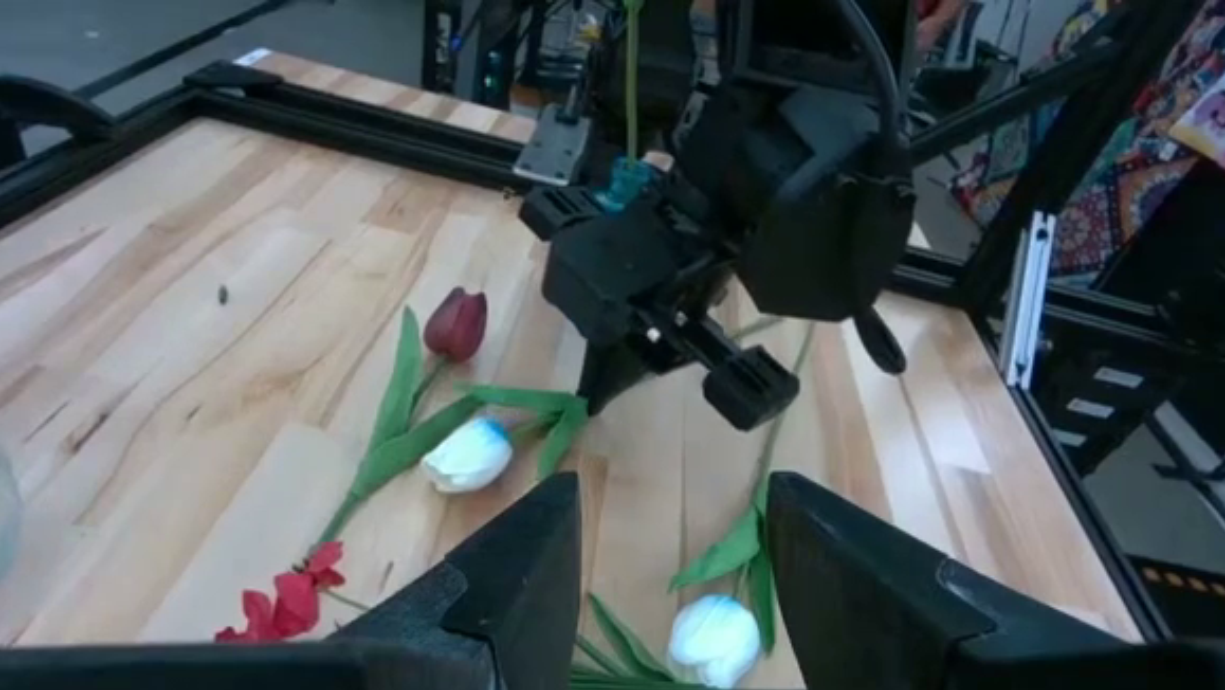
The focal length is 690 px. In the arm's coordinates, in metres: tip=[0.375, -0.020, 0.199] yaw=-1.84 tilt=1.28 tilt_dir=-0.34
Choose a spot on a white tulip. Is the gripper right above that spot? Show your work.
White tulip: at (716, 631)
Spot straight below the gripper: below the picture
Gap right in the picture ≈ 0.076 m
Gap up in the picture ≈ 0.096 m
Picture right, in the arm's axes = (cos(yaw), sin(yaw)) = (cos(-1.84), sin(-1.84)) = (-0.266, -0.964)
Picture up, in the arm's axes = (-sin(yaw), cos(yaw)) = (0.964, -0.266)
Move = gap right × picture right + gap up × picture up = 0.076 × (-0.266, -0.964) + 0.096 × (0.964, -0.266) = (0.072, -0.099) m
Goal = tip + move = (0.375, -0.020) + (0.072, -0.099) = (0.447, -0.119) m
Distance to move = √(0.072² + (-0.099)²) = 0.122 m
Lined up (within 0.02 m)? 0.122 ≥ 0.02, so no
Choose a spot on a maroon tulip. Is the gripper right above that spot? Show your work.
Maroon tulip: at (458, 327)
Spot straight below the gripper: below the picture
Gap right in the picture ≈ -0.067 m
Gap up in the picture ≈ 0.273 m
Picture right, in the arm's axes = (cos(yaw), sin(yaw)) = (cos(-1.84), sin(-1.84)) = (-0.266, -0.964)
Picture up, in the arm's axes = (-sin(yaw), cos(yaw)) = (0.964, -0.266)
Move = gap right × picture right + gap up × picture up = -0.067 × (-0.266, -0.964) + 0.273 × (0.964, -0.266) = (0.281, -0.008) m
Goal = tip + move = (0.375, -0.020) + (0.281, -0.008) = (0.656, -0.028) m
Distance to move = √(0.281² + (-0.008)²) = 0.281 m
Lined up (within 0.02 m)? 0.281 ≥ 0.02, so no
